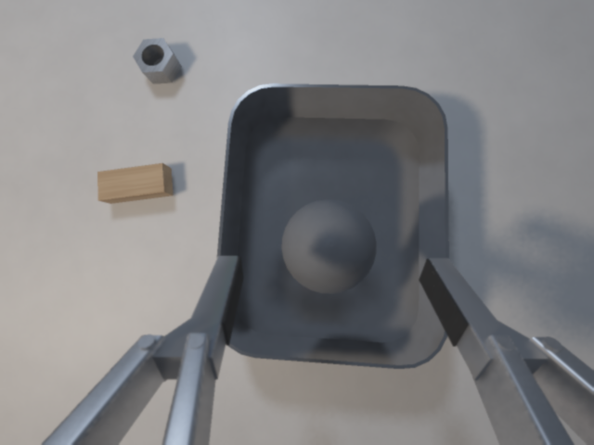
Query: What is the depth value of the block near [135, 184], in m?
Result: ~0.231 m.
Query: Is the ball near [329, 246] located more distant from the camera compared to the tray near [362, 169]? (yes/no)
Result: No.
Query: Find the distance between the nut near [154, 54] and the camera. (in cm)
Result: ~25.4 cm.
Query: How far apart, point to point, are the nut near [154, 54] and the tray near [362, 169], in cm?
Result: ~22.0 cm.
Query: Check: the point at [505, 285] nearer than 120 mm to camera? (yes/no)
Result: No.
